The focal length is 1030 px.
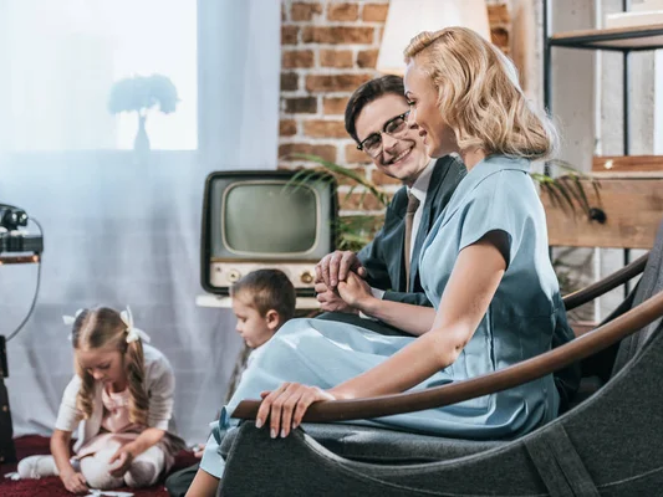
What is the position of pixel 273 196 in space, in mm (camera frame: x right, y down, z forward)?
(-179, -158, 3144)

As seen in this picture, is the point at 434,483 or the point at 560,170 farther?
the point at 560,170

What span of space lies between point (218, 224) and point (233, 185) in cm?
13

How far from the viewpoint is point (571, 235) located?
3024 millimetres

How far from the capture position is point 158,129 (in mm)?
3604

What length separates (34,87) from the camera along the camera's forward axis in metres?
3.59

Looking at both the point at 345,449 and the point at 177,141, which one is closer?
the point at 345,449

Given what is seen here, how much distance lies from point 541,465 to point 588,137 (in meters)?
2.29

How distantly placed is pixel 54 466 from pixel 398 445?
173cm

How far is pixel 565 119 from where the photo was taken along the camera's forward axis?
353cm

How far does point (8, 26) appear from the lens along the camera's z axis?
3581 millimetres

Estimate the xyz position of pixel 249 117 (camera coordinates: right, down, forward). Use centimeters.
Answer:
(-29, -46, 357)

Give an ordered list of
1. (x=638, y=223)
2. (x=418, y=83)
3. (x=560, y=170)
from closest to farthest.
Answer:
1. (x=418, y=83)
2. (x=638, y=223)
3. (x=560, y=170)

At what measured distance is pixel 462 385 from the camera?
141 centimetres

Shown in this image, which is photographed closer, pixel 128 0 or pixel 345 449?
pixel 345 449

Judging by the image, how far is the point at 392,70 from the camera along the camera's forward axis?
3243 millimetres

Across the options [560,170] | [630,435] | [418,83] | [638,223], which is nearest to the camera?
[630,435]

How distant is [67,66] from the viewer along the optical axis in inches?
141

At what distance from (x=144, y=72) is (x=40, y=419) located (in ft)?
4.15

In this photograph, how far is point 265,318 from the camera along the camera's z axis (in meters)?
2.78

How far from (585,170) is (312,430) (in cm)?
222

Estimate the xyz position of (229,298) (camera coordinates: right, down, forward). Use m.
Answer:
(-0.31, 0.15, 3.10)

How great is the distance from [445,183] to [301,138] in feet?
5.26
